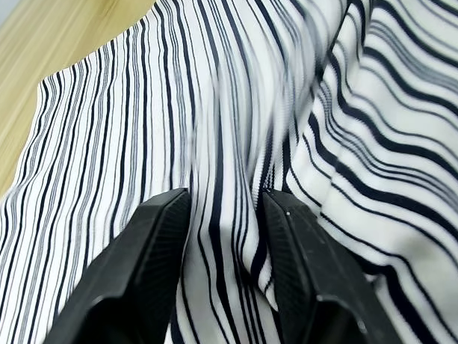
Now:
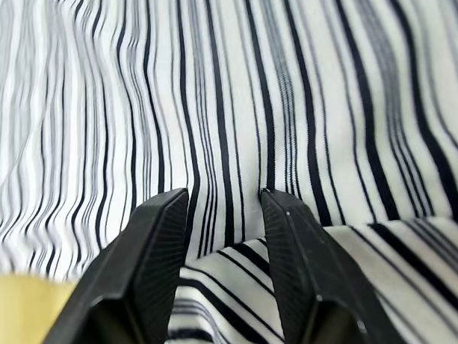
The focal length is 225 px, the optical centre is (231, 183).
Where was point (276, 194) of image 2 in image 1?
on the gripper
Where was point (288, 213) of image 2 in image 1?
on the gripper
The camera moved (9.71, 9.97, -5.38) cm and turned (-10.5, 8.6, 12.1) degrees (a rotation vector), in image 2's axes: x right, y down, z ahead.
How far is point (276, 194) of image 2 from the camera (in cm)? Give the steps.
Match in image 1: it moves with the camera, so can't triangulate
Depth ≈ 8.6 cm
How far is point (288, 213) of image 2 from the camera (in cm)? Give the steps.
Match in image 1: it moves with the camera, so can't triangulate
Depth ≈ 7.0 cm
